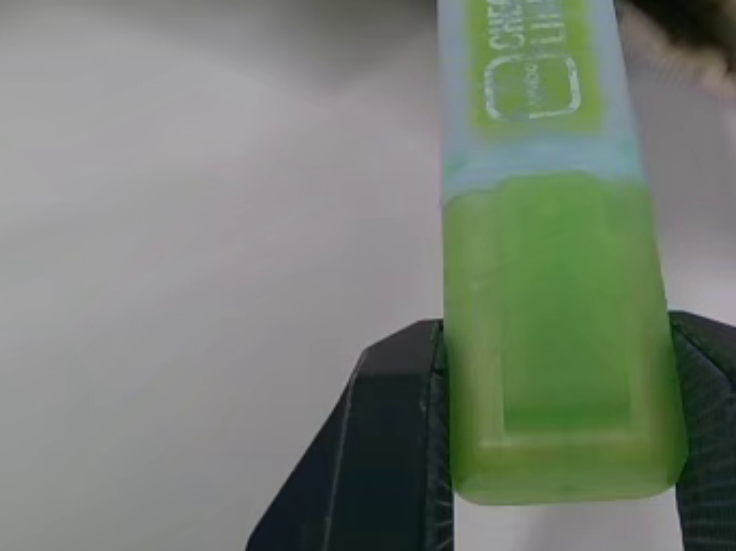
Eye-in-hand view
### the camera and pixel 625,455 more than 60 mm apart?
yes

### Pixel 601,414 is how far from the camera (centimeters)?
7.9

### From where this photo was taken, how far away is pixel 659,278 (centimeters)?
9.0

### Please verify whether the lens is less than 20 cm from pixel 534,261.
yes

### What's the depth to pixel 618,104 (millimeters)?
99

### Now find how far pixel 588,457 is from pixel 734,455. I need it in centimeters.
1.5

